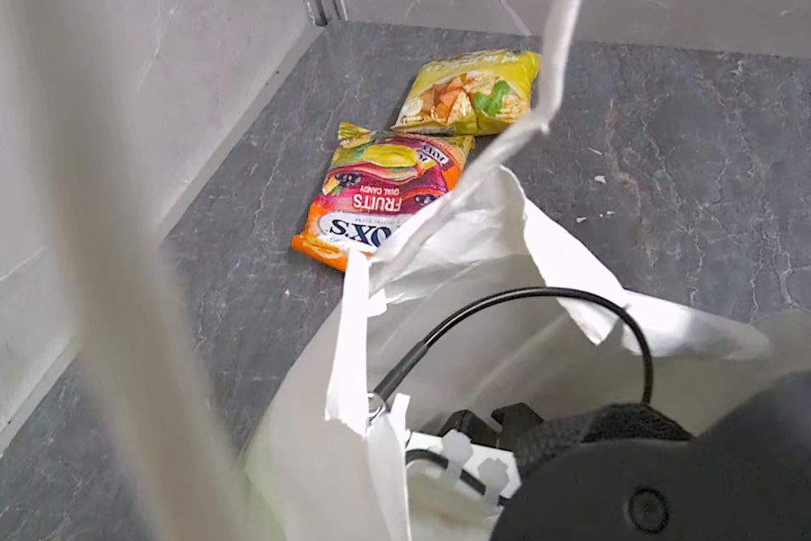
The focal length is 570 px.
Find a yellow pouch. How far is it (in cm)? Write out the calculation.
Position in the image: (471, 93)
Endpoints: (411, 90), (531, 93)
Size in pixels = √((531 − 411)² + (93 − 90)²) = 120 px
True size ≈ 11.0 cm
Distance from the camera = focal length × true size ÷ size in pixels = 570 × 11.0 ÷ 120 = 52.2 cm
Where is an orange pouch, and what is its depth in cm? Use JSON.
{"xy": [392, 174], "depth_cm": 49.4}
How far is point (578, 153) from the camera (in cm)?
51.5
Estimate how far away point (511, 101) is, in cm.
49.8
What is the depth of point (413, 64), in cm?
62.9
